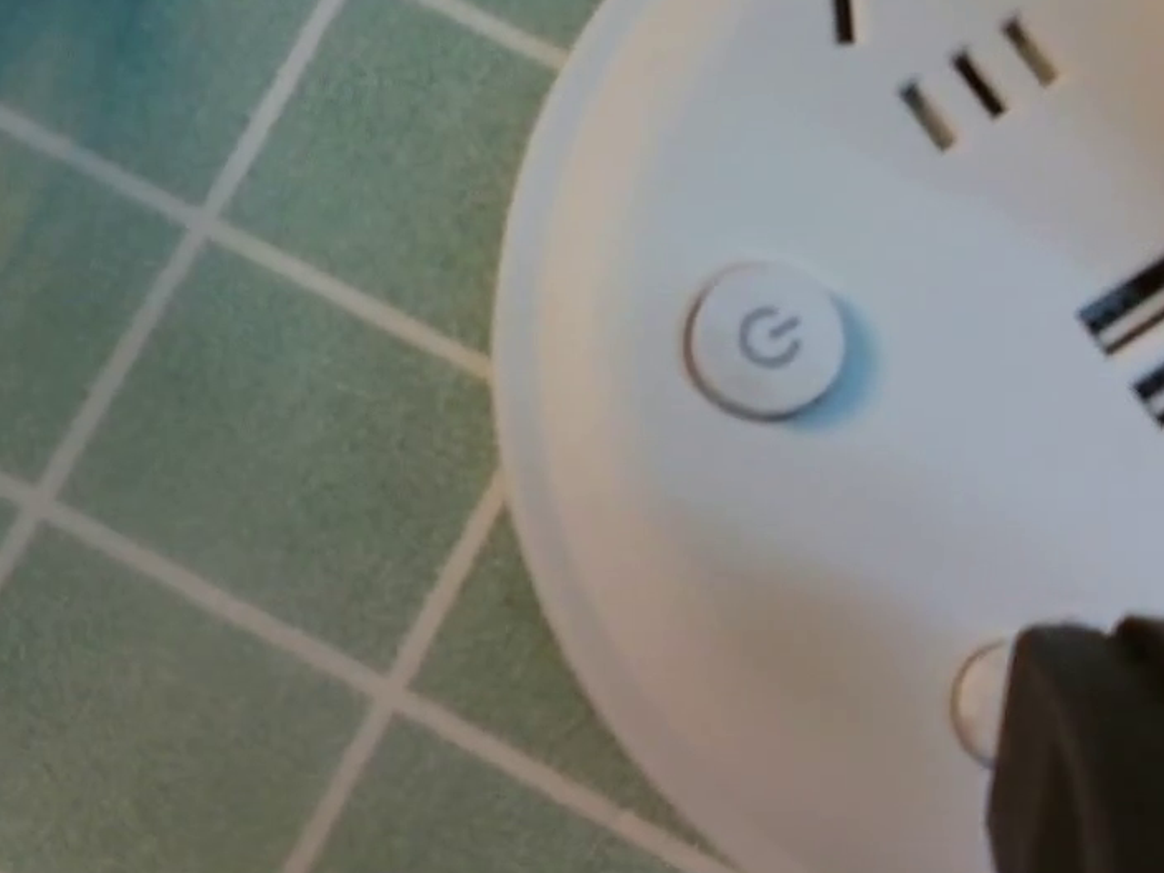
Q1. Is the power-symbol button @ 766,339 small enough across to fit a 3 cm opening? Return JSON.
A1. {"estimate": true}

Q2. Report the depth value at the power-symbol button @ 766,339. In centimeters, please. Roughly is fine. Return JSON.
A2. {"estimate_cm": 14}

